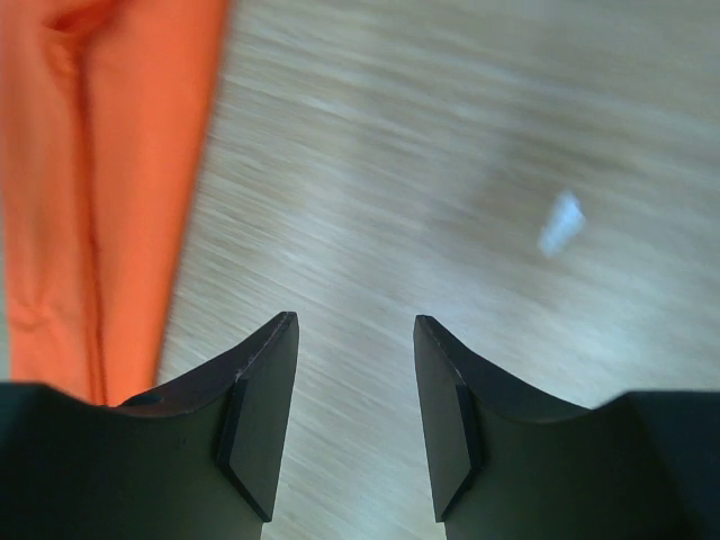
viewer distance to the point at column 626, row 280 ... 19.6 cm
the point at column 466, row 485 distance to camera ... 7.6 cm
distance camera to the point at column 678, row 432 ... 3.3 cm
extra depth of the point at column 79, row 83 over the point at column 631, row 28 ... 13.3 cm
